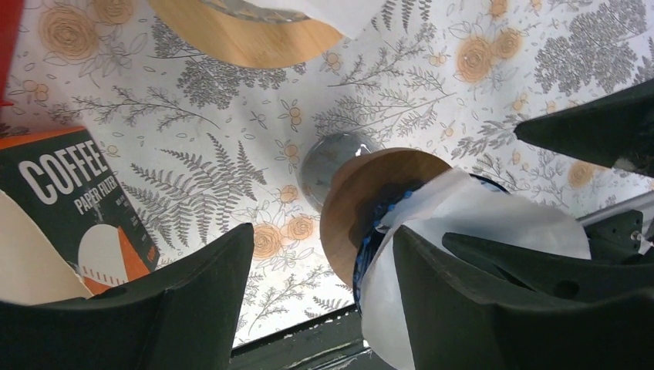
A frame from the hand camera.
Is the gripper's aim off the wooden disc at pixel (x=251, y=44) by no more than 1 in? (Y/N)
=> N
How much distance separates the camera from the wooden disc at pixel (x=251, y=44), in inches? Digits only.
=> 6.2
